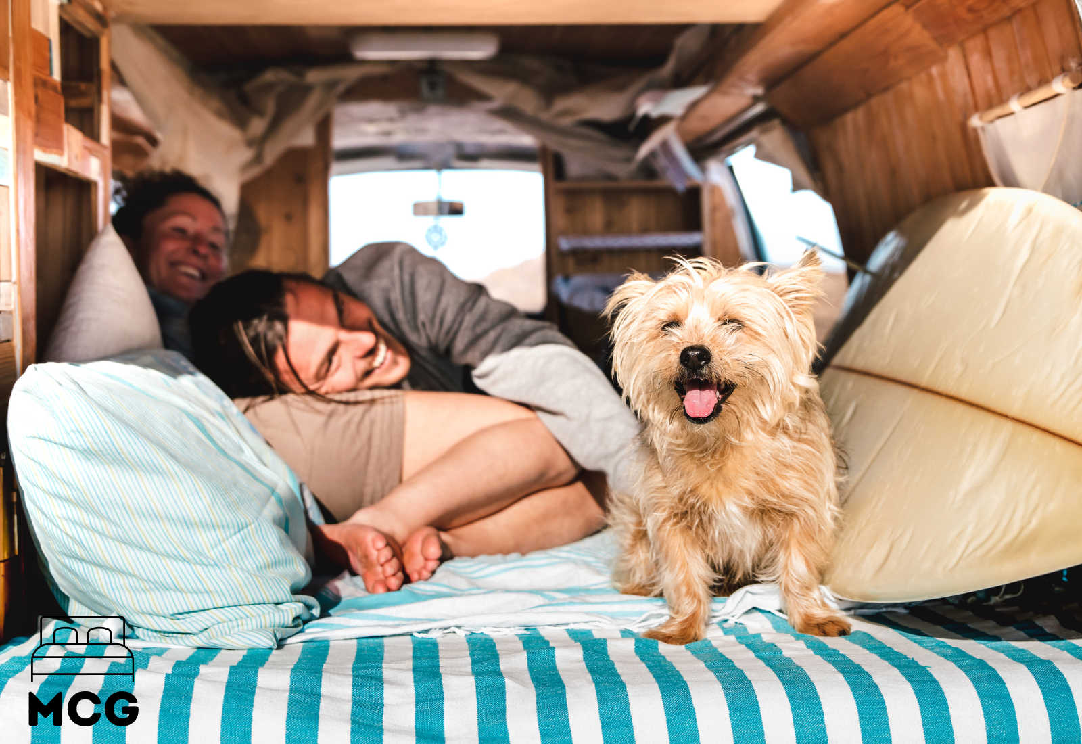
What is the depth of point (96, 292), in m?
1.984
